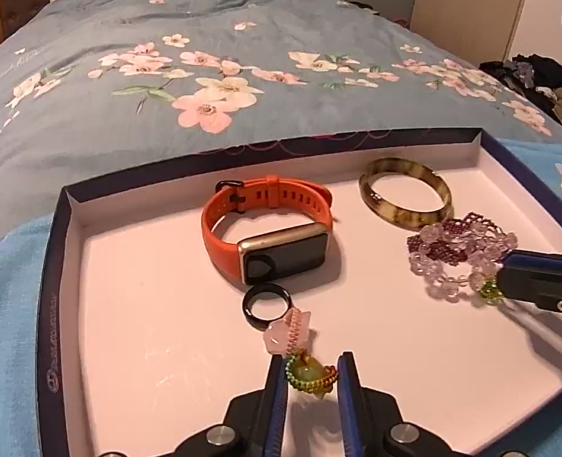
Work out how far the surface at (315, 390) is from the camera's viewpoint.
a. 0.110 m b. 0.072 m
a.
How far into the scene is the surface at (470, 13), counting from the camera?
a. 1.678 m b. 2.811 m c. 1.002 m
a.
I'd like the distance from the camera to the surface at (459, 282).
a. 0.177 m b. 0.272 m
a.
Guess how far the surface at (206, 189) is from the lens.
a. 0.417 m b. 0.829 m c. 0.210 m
c.
